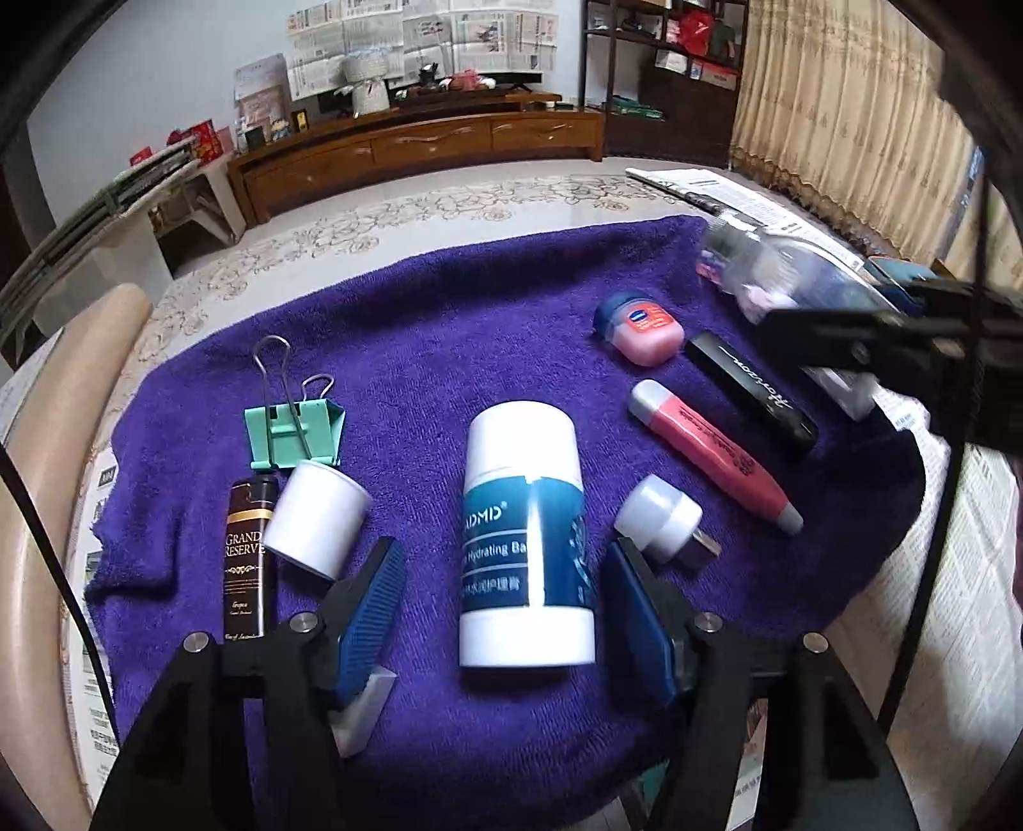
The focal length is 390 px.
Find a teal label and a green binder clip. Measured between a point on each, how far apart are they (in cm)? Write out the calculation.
Teal label: at (520, 529), depth ≈ 9.5 cm
Green binder clip: at (279, 442), depth ≈ 14.2 cm
Gap in the image plane ≈ 9.8 cm
Depth gap = 14.2 - 9.5 = 4.7 cm
Straight-line distance = √(gap in the image plane² + depth gap²) = √(9.8² + 4.7²) = 10.9 cm
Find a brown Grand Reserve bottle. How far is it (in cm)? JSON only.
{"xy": [250, 581], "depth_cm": 11.1}
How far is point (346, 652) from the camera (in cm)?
6.9
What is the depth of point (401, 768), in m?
0.09
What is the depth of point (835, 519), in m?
0.12
